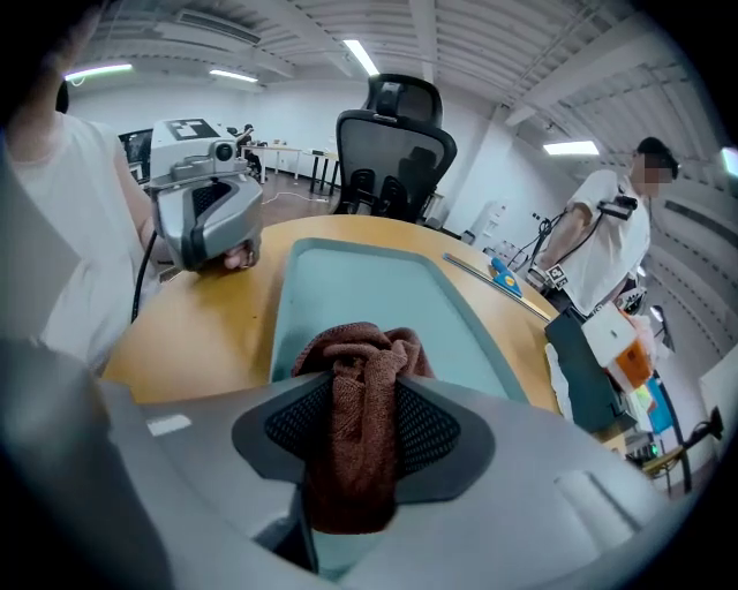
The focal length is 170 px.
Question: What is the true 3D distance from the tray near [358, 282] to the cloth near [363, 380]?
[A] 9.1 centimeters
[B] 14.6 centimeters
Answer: B

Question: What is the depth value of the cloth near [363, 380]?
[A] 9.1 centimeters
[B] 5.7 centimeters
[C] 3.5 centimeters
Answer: A

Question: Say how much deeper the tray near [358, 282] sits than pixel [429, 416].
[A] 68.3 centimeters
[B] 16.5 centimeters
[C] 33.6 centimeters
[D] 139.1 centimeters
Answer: B

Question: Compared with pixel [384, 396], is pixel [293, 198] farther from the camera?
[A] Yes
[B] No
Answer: A

